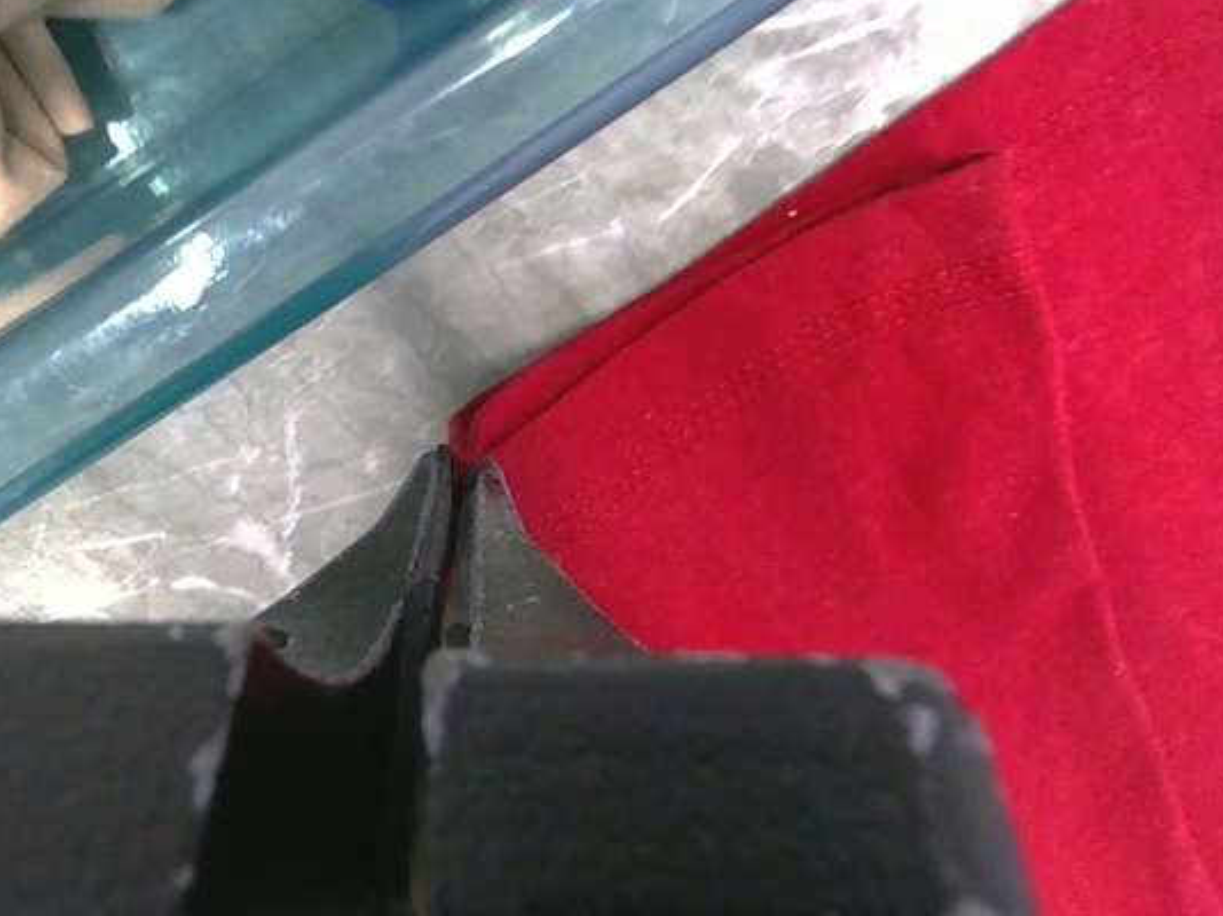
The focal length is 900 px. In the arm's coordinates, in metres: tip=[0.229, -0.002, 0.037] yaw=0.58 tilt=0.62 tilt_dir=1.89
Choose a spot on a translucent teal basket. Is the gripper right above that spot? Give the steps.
Translucent teal basket: at (278, 216)
Spot straight below the gripper: (445, 424)
Error right in the picture ≈ -0.024 m
Error up in the picture ≈ 0.051 m
Picture right, in the arm's axes = (cos(yaw), sin(yaw)) = (cos(0.58), sin(0.58)) = (0.836, 0.548)
Picture up, in the arm's axes = (-sin(yaw), cos(yaw)) = (-0.548, 0.836)
Move = error right × picture right + error up × picture up = -0.024 × (0.836, 0.548) + 0.051 × (-0.548, 0.836) = (-0.048, 0.029) m
Target = tip + move = (0.229, -0.002) + (-0.048, 0.029) = (0.181, 0.027) m
Distance to move = √((-0.048)² + 0.029²) = 0.056 m
Lined up (within 0.02 m)? 0.056 ≥ 0.02, so no
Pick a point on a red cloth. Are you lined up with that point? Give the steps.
Red cloth: at (924, 422)
Spot straight below the gripper: (445, 424)
Error right in the picture ≈ 0.096 m
Error up in the picture ≈ -0.001 m
Picture right, in the arm's axes = (cos(yaw), sin(yaw)) = (cos(0.58), sin(0.58)) = (0.836, 0.548)
Picture up, in the arm's axes = (-sin(yaw), cos(yaw)) = (-0.548, 0.836)
Move = error right × picture right + error up × picture up = 0.096 × (0.836, 0.548) + (-0.001) × (-0.548, 0.836) = (0.081, 0.052) m
Target = tip + move = (0.229, -0.002) + (0.081, 0.052) = (0.310, 0.050) m
Distance to move = √(0.081² + 0.052²) = 0.096 m
Lined up (within 0.02 m)? 0.096 ≥ 0.02, so no
